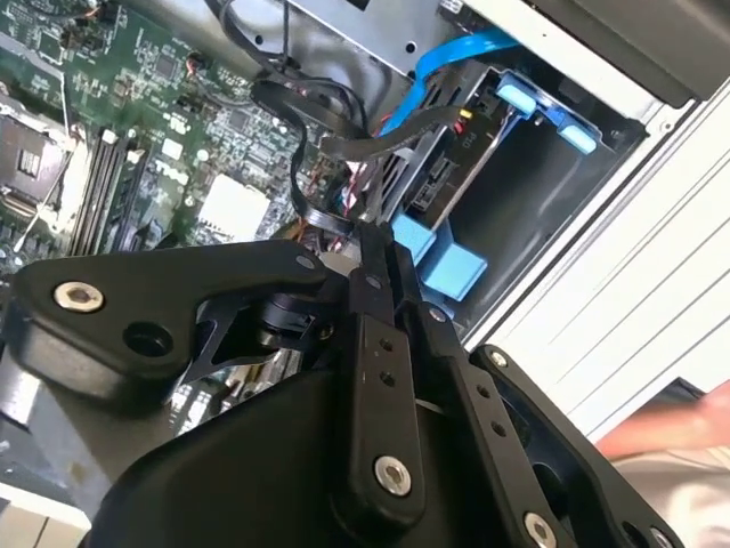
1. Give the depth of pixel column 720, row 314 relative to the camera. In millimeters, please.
approx. 403 millimeters
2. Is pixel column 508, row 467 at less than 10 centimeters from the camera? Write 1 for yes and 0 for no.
1
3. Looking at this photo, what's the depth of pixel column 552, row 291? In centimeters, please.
approx. 39.9 centimeters
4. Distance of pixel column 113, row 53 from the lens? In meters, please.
approx. 0.312 meters
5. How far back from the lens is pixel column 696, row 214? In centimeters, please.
approx. 35.5 centimeters
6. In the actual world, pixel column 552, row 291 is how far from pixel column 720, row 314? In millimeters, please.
approx. 156 millimeters
